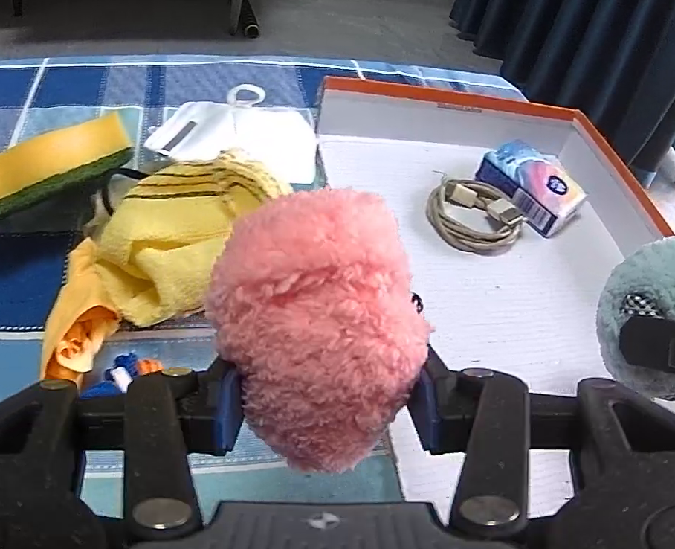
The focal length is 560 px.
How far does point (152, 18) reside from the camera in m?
1.287

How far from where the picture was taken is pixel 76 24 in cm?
120.7

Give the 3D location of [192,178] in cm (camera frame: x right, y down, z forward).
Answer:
(-6.4, -4.2, 23.9)

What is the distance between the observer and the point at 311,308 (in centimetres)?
11.0

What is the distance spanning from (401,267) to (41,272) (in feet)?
0.776

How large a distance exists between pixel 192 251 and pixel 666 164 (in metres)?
1.536

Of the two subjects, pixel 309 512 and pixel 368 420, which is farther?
pixel 368 420

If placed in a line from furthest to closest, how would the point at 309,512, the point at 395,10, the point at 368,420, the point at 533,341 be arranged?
the point at 395,10, the point at 533,341, the point at 368,420, the point at 309,512

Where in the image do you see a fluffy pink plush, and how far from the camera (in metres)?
[320,322], 0.109 metres

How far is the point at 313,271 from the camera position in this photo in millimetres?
109

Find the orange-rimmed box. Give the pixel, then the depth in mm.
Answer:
(606,157), 405 mm

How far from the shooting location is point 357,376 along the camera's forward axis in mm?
110

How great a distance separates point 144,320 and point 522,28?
139.6cm

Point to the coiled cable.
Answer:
(474, 211)

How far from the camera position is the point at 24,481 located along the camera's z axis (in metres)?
0.062

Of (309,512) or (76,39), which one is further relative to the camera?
(76,39)

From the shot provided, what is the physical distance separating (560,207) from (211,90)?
0.288 m

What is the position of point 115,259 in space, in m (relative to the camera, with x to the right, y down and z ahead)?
(-0.098, -0.005, 0.232)

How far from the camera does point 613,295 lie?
197 millimetres

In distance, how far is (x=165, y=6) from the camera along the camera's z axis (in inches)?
52.98
